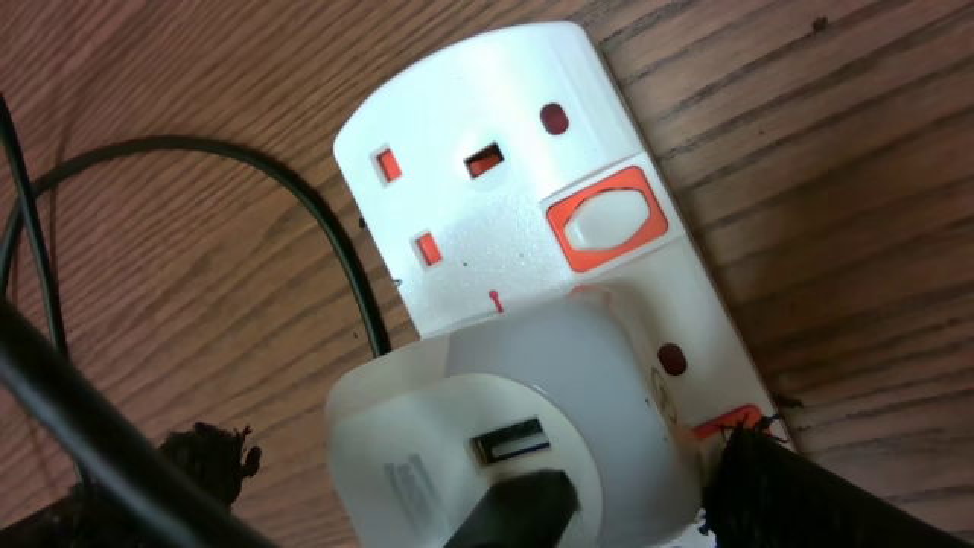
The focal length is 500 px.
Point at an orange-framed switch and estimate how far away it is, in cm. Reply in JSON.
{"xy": [604, 218], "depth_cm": 10.1}
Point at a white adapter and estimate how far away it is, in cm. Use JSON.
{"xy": [502, 411], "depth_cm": 7.7}
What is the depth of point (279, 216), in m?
0.166
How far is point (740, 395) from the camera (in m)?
0.100
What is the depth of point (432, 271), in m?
0.116
